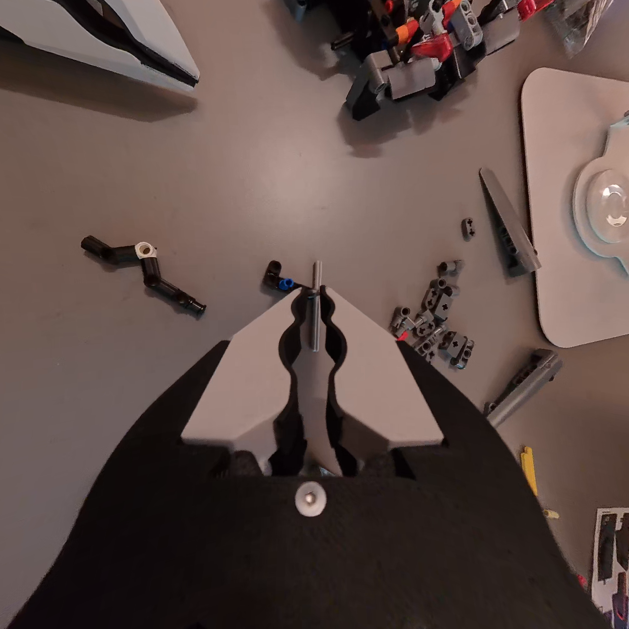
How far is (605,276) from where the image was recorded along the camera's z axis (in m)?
0.237

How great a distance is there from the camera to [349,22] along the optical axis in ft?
0.533

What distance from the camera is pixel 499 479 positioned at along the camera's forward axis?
0.056 meters

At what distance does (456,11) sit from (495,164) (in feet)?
0.321

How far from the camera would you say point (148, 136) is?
141 mm

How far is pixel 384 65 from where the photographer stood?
5.70 inches

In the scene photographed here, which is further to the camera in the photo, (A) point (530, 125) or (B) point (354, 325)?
(A) point (530, 125)

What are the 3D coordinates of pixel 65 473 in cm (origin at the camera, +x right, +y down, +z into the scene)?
(-12.3, 7.9, 13.1)

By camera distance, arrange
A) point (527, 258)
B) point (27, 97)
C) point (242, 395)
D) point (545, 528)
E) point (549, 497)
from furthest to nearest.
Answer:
point (549, 497) → point (527, 258) → point (27, 97) → point (242, 395) → point (545, 528)

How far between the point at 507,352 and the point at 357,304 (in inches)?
5.33

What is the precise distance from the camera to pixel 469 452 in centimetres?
6.1

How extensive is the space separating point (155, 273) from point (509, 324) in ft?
0.823

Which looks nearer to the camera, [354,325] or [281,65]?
[354,325]

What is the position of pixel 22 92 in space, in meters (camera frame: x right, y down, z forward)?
(-0.138, -0.105, 0.126)

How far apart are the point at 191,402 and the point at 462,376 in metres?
0.193

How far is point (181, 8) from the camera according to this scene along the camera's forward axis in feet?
0.476

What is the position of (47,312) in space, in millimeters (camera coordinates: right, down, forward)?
(-130, -1, 129)

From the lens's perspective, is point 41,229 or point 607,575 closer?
point 41,229

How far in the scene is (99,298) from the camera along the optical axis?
0.135 m

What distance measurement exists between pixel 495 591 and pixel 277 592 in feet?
0.106

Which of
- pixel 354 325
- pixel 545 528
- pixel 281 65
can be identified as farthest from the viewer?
pixel 281 65

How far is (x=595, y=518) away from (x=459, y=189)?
1.032ft

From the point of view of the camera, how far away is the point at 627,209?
232mm
